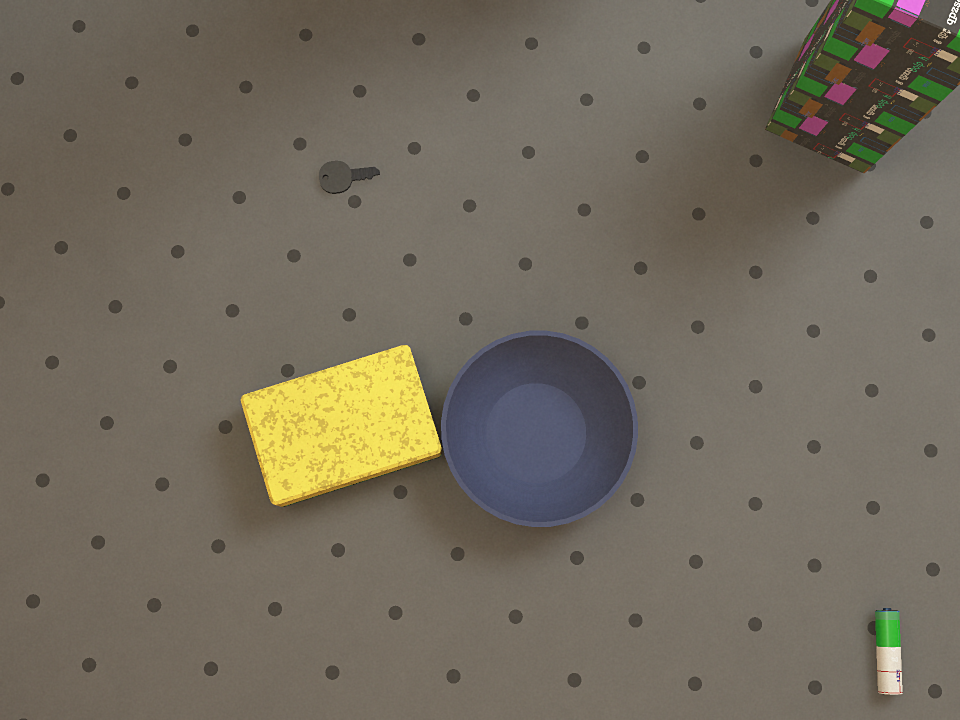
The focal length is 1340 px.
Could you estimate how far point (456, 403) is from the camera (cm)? 81 cm
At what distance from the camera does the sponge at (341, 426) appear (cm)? 80 cm
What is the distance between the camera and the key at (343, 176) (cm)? 86 cm
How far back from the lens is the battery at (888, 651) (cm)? 81 cm
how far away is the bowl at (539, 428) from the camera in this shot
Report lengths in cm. 83 cm
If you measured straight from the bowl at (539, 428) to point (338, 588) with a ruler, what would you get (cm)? 16 cm
